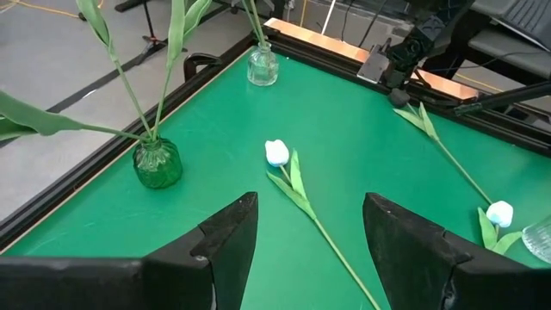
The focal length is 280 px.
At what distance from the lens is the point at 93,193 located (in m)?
0.40

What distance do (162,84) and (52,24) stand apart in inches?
44.53

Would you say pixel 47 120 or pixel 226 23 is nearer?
pixel 47 120

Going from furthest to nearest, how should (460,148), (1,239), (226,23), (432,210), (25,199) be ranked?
(226,23)
(25,199)
(460,148)
(432,210)
(1,239)

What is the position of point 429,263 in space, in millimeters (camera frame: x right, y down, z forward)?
(34, 24, 62)

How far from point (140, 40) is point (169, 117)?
2023 mm

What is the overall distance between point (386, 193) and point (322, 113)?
20.8 centimetres

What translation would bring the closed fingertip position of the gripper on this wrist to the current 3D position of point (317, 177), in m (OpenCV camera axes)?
(0.055, 0.014, 0.358)

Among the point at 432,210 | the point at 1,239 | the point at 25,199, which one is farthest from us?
the point at 25,199

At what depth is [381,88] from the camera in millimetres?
638

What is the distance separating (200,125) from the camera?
0.51 meters

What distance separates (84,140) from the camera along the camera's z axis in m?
1.47

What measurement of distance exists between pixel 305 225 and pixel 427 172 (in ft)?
0.87

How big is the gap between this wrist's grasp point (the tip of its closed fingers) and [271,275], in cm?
27.9

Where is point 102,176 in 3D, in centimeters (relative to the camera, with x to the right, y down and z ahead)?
(-26.5, 2.9, 41.6)

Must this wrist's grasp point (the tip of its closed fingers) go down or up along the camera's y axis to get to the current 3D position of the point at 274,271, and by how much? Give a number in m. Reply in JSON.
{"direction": "down", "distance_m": 0.128}

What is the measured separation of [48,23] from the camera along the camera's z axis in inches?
83.16

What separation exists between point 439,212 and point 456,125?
10.14 inches

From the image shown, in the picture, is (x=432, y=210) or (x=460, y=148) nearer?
(x=432, y=210)

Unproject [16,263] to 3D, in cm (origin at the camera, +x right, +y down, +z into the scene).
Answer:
(-3.3, 1.3, 3.5)

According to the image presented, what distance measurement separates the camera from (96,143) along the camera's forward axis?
1467 mm

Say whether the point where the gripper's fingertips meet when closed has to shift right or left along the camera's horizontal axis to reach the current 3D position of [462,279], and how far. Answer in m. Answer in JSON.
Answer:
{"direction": "right", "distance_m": 0.025}

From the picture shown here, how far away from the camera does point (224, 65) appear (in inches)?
24.88

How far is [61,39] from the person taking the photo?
2.01 meters

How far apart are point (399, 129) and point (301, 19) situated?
2119 mm

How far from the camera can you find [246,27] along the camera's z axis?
2.50 meters

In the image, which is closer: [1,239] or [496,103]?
[1,239]
